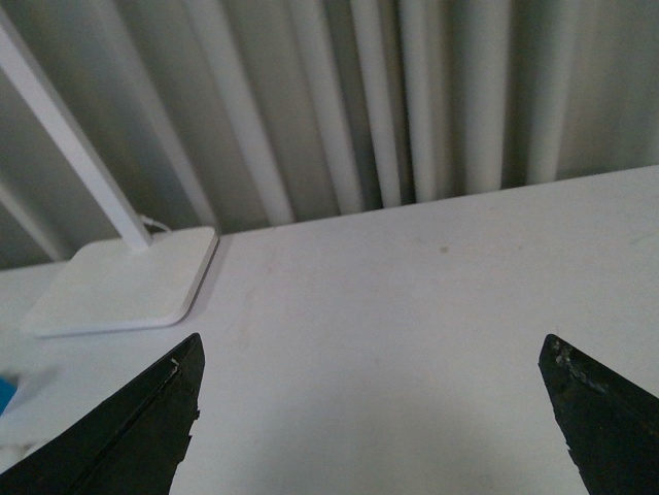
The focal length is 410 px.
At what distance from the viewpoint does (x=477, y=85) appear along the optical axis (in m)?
0.432

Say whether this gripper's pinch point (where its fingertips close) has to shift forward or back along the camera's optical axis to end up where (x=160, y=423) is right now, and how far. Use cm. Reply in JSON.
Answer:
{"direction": "back", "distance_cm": 2.2}

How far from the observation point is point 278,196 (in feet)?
1.826

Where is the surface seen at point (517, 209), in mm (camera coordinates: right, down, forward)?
(221, -50, 481)

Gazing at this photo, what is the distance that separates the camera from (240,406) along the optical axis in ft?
1.146

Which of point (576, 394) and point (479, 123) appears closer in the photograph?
point (576, 394)

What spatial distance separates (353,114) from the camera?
1.615ft

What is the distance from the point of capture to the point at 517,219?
0.468 metres

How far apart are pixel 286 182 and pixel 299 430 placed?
33.7 centimetres

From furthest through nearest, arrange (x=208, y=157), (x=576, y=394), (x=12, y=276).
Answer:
(x=12, y=276) > (x=208, y=157) > (x=576, y=394)

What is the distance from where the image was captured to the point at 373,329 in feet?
1.265

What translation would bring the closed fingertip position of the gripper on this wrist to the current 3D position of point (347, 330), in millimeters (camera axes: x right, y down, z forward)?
(9, 52, 291)

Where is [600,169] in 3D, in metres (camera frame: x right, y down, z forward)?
(0.346, -0.106, 0.519)

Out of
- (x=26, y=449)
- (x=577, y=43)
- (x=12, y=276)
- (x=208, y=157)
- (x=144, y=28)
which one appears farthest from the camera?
(x=12, y=276)

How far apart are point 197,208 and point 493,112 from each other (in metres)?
0.400

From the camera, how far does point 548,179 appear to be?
0.501 m

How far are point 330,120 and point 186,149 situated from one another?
0.626 ft

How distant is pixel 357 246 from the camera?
1.614 ft

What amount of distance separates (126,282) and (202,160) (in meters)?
0.184

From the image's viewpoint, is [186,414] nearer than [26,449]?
Yes

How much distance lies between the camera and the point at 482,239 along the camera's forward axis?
0.453 metres

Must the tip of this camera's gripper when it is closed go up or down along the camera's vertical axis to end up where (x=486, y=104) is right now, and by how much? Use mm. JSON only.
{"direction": "up", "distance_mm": 181}

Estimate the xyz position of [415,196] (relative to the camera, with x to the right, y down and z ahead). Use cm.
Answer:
(11.5, -7.5, 55.0)

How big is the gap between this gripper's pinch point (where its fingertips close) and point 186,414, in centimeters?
4.3

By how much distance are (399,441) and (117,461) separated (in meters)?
0.267

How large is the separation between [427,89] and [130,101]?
1.172 ft

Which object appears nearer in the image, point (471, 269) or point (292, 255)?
point (471, 269)
